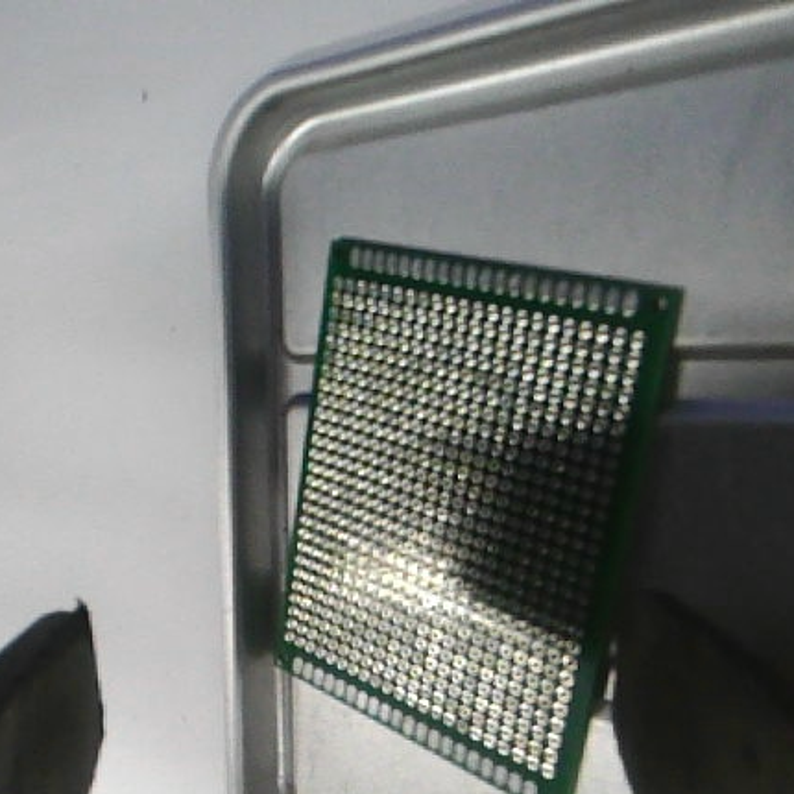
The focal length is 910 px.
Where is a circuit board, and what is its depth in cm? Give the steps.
Location: (488, 392)
Endpoints: (434, 750), (507, 264)
Size in the image = sqrt((507 - 434)^2 + (750 - 264)^2) = 491 px
Actual size ≈ 8.0 cm
Distance = focal length * actual size / size in the image = 910 * 8.0 / 491 = 14.8 cm
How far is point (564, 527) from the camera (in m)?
0.13
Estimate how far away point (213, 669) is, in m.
0.19
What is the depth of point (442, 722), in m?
0.15
